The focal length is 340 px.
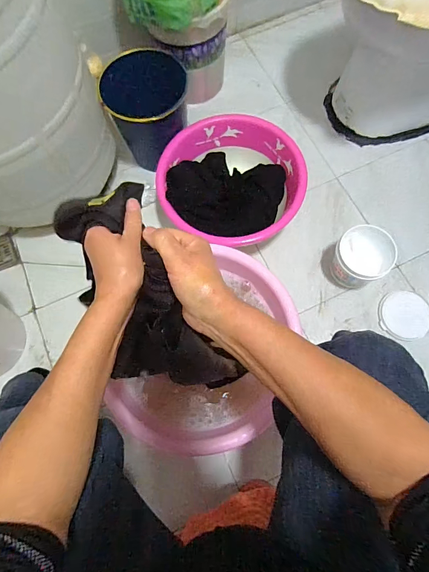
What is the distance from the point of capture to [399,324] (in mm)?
827

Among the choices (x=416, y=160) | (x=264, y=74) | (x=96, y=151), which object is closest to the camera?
(x=96, y=151)

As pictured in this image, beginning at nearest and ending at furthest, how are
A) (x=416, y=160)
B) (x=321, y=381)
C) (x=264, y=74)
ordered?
(x=321, y=381) < (x=416, y=160) < (x=264, y=74)

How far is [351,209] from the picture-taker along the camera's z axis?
93.2cm

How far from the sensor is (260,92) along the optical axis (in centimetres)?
106.4

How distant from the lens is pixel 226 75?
1085 mm

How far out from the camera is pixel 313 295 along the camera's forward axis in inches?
34.18

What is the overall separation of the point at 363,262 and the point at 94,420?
69.5 centimetres

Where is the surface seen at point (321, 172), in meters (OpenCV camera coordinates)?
(0.305, -0.324, 0.969)

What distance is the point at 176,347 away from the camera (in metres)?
0.728

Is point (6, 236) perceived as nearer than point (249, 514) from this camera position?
No

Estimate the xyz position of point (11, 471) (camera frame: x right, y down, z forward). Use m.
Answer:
(-0.168, 0.154, 0.281)

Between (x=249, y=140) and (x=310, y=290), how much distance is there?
16.79 inches

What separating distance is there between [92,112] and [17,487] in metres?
0.731

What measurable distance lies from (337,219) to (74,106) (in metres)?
0.682

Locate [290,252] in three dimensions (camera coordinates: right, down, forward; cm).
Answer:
(20.2, -8.9, 90.3)

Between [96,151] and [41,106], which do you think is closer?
[41,106]

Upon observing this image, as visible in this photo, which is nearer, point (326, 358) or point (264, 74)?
point (326, 358)

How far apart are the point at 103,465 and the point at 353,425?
33.3 centimetres

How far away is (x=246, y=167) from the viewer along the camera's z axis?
2.961 feet

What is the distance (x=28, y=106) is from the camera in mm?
591

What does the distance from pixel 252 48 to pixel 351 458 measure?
1.229 m

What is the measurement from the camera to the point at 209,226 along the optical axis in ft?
2.781
